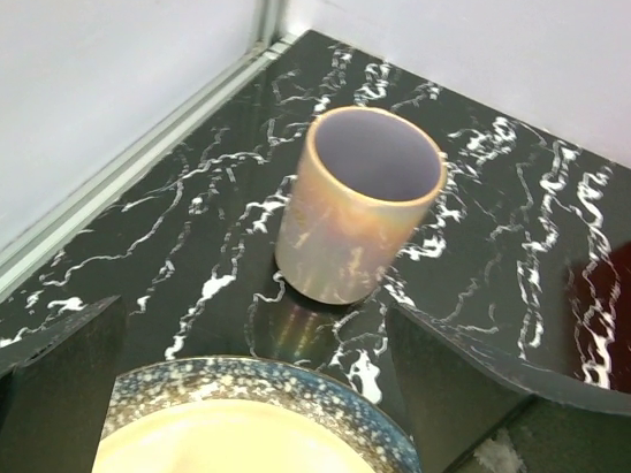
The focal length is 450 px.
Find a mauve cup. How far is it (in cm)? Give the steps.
Pixel: (371, 170)
Opposite edges: (291, 286), (401, 119)
Apparent span = sqrt((401 - 291)^2 + (286 - 119)^2) = 200 px
Actual span: about 13.7 cm
Depth = focal length * actual span / apparent span = 450 * 13.7 / 200 = 30.8 cm
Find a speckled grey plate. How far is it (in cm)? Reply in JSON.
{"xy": [145, 390], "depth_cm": 26.0}
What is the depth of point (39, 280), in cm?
31.2
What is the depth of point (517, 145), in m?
0.501
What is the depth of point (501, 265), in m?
0.390
